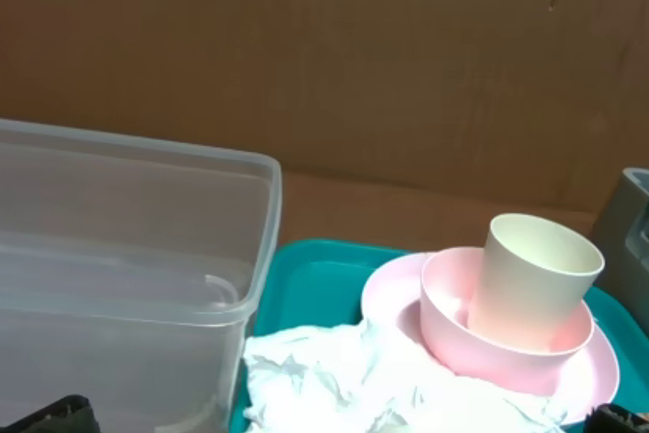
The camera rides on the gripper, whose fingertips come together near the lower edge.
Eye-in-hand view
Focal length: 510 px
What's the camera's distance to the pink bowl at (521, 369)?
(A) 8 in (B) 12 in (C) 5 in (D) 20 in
(B)
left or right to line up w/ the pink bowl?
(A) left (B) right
(B)
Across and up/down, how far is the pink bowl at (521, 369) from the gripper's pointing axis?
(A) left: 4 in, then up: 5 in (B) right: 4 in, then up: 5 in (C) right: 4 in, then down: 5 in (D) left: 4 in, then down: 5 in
(C)
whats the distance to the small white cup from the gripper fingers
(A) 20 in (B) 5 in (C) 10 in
(C)
